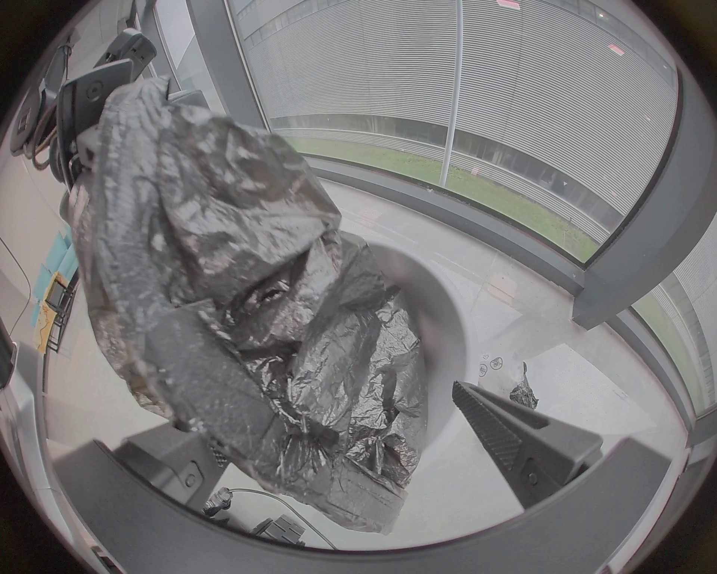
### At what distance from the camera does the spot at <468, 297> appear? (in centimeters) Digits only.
40.6

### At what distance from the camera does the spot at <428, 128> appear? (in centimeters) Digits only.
40.4

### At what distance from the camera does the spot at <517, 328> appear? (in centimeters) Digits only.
35.2

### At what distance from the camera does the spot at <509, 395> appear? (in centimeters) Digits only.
24.3

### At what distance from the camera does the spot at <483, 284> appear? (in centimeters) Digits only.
41.6

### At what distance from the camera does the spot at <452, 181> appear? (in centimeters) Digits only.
48.0

